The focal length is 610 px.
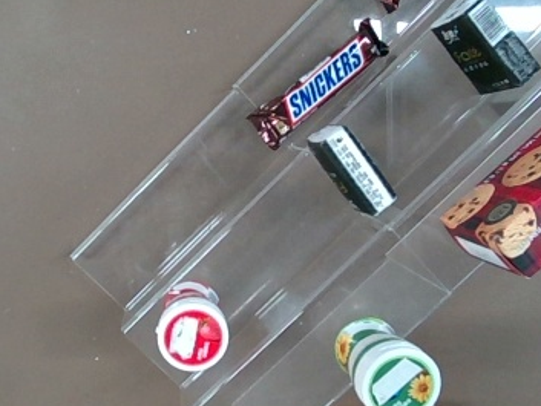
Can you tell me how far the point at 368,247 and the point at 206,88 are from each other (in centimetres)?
21.8

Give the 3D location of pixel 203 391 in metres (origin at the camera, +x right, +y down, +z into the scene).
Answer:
(-0.067, 0.190, 0.596)

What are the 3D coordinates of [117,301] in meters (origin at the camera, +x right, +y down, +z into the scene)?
(-0.154, 0.098, 0.595)

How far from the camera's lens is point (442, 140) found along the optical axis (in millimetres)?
616

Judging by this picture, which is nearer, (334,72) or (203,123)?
(334,72)

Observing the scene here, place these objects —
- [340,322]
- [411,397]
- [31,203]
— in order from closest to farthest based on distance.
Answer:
1. [411,397]
2. [340,322]
3. [31,203]

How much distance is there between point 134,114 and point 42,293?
0.201 metres

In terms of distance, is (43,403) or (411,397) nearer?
(411,397)

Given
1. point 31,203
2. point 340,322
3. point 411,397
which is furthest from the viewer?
point 31,203

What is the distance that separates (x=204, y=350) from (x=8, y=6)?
14.73 inches

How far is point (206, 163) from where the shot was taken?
23.31 inches

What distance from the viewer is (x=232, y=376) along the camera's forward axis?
0.583m

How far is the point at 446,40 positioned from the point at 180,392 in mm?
409

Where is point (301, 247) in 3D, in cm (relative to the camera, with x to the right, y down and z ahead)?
(3.0, 4.5, 61.2)

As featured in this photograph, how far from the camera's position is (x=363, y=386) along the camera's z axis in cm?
39.1

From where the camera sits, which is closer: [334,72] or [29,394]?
[334,72]

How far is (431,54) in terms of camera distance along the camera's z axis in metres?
0.599

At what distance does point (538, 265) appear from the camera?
0.384m

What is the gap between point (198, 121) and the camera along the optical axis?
1.934 feet

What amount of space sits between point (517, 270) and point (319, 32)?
12.02 inches

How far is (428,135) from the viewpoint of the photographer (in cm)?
61.7

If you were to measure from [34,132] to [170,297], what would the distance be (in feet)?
0.768

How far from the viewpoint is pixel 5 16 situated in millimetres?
556
